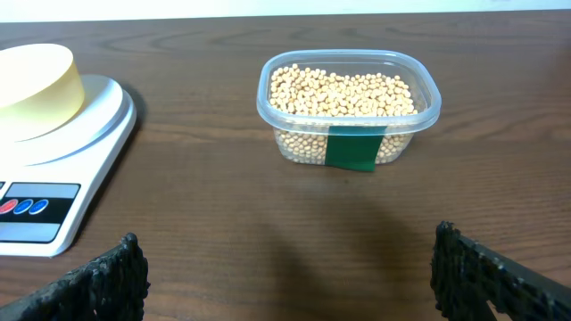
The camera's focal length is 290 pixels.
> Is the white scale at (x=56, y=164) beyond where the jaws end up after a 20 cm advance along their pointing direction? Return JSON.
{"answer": false}
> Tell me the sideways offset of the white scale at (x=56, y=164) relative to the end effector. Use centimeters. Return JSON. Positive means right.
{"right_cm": -22}
